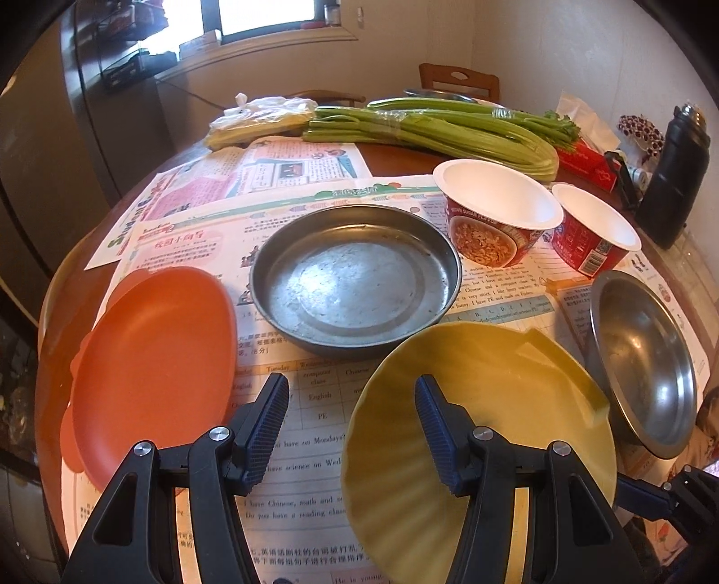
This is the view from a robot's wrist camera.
(1) What is the depth value of point (227,382), in centimetres?
Solution: Approx. 13.3 cm.
(2) What's the distance from my viewpoint to point (387,383), in centimetres?
Solution: Approx. 12.3 cm.
(3) Estimate the real-world distance between point (227,382) and point (387,383). I need it in centimetres.
Solution: Approx. 8.4 cm.
(4) Q: distance between point (232,315) and point (132,344), in centimetres?
Solution: Approx. 8.8 cm.
